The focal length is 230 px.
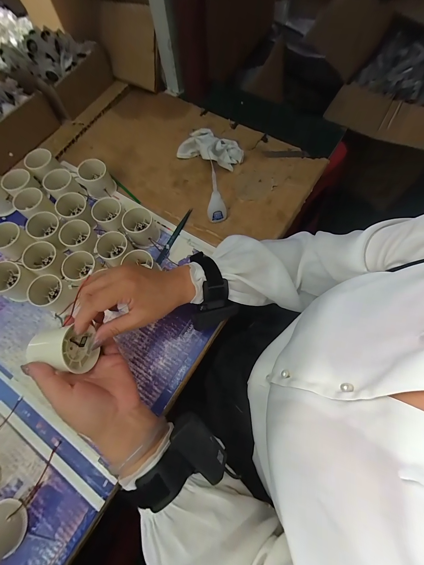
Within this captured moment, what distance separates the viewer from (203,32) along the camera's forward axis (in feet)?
1.617

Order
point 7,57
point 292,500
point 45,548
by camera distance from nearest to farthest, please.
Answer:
point 292,500, point 45,548, point 7,57

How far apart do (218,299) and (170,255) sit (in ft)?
0.474

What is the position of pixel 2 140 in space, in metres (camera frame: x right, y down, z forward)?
(-0.479, -0.323, 0.522)

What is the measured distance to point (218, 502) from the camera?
0.235 meters

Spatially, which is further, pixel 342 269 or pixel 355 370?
pixel 342 269

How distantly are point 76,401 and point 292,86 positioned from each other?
129.4cm

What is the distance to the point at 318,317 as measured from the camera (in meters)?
0.255

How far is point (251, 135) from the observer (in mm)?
517

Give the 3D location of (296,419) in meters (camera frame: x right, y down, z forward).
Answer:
(0.085, 0.139, 0.232)

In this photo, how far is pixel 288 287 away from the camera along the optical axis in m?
0.338

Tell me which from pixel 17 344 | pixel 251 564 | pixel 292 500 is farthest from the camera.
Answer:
pixel 17 344

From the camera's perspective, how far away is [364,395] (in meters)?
0.187

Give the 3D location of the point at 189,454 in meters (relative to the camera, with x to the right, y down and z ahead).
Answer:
(-0.023, 0.181, 0.240)

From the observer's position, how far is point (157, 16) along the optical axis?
0.459 meters

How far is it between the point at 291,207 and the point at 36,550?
0.621 m

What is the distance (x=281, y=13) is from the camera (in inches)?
60.86

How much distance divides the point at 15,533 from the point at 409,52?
6.712 feet

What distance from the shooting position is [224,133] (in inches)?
20.91

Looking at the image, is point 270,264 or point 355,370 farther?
point 270,264

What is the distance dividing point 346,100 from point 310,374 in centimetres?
104.7

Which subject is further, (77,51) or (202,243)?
(77,51)

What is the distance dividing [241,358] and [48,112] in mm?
658
